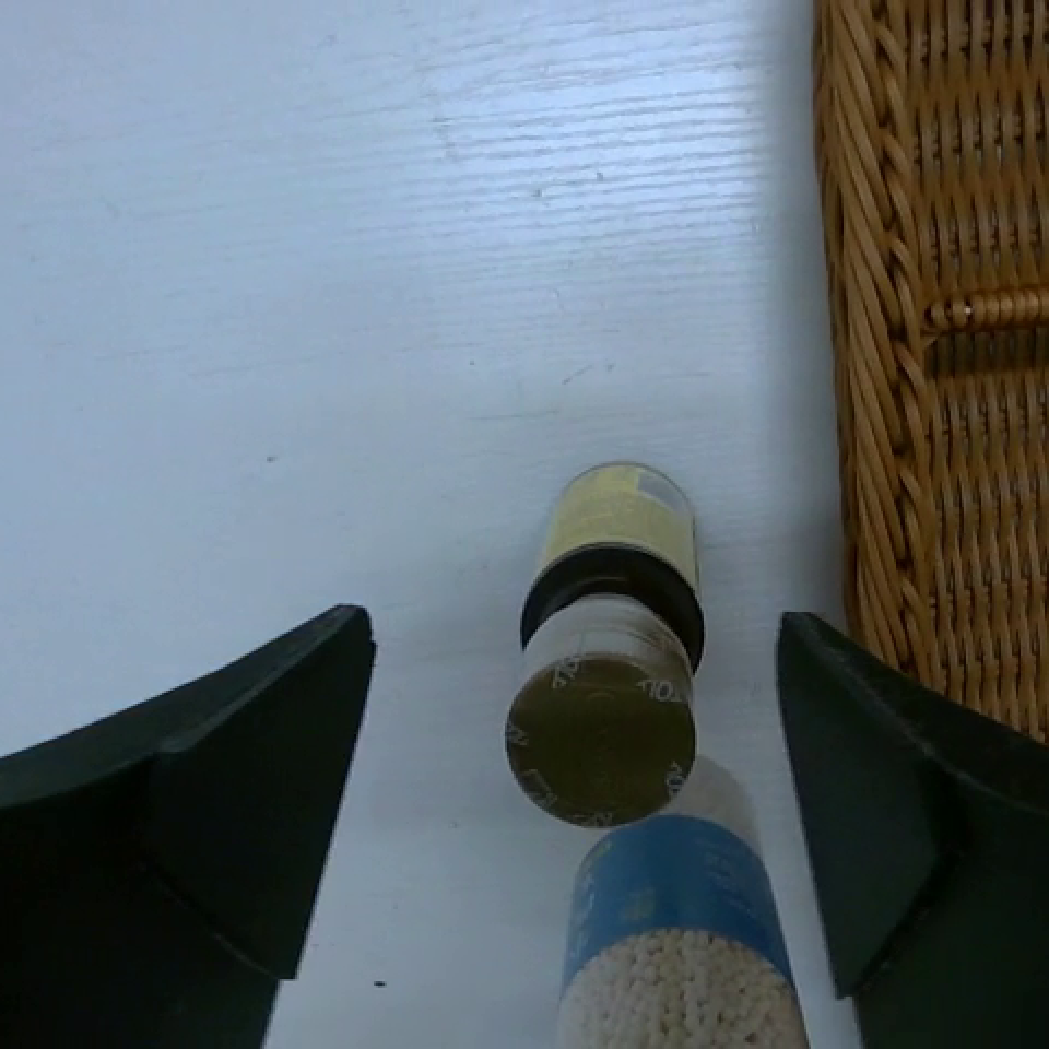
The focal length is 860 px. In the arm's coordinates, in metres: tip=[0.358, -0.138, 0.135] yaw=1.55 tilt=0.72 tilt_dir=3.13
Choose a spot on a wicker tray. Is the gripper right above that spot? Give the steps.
Wicker tray: at (879, 435)
Spot straight below the gripper: (568, 629)
Gap right in the picture ≈ 0.069 m
Gap up in the picture ≈ 0.030 m
Picture right, in the arm's axes = (cos(yaw), sin(yaw)) = (cos(1.55), sin(1.55)) = (0.021, 1.000)
Picture up, in the arm's axes = (-sin(yaw), cos(yaw)) = (-1.000, 0.021)
Move = gap right · picture right + gap up · picture up = 0.069 · (0.021, 1.000) + 0.030 · (-1.000, 0.021) = (-0.029, 0.070) m
New position = tip + move = (0.358, -0.138) + (-0.029, 0.070) = (0.329, -0.068) m
Length of the move = √((-0.029)² + 0.070²) = 0.076 m
Lined up (within 0.02 m)? 0.076 ≥ 0.02, so no
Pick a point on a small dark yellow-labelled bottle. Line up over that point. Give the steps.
Small dark yellow-labelled bottle: at (602, 656)
Spot straight below the gripper: (568, 629)
Gap right in the picture ≈ 0.006 m
Gap up in the picture ≈ 0.003 m
Picture right, in the arm's axes = (cos(yaw), sin(yaw)) = (cos(1.55), sin(1.55)) = (0.021, 1.000)
Picture up, in the arm's axes = (-sin(yaw), cos(yaw)) = (-1.000, 0.021)
Move = gap right · picture right + gap up · picture up = 0.006 · (0.021, 1.000) + 0.003 · (-1.000, 0.021) = (-0.003, 0.006) m
New position = tip + move = (0.358, -0.138) + (-0.003, 0.006) = (0.355, -0.132) m
Length of the move = √((-0.003)² + 0.006²) = 0.007 m
Already lined up (within 0.02 m)? 0.007 < 0.02, so yes
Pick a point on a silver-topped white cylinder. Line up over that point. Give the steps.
Silver-topped white cylinder: at (672, 940)
Spot straight below the gripper: (568, 629)
Gap right in the picture ≈ 0.021 m
Gap up in the picture ≈ -0.084 m
Picture right, in the arm's axes = (cos(yaw), sin(yaw)) = (cos(1.55), sin(1.55)) = (0.021, 1.000)
Picture up, in the arm's axes = (-sin(yaw), cos(yaw)) = (-1.000, 0.021)
Move = gap right · picture right + gap up · picture up = 0.021 · (0.021, 1.000) + (-0.084) · (-1.000, 0.021) = (0.084, 0.019) m
New position = tip + move = (0.358, -0.138) + (0.084, 0.019) = (0.442, -0.119) m
Length of the move = √(0.084² + 0.019²) = 0.086 m
Already lined up (within 0.02 m)? 0.086 ≥ 0.02, so no
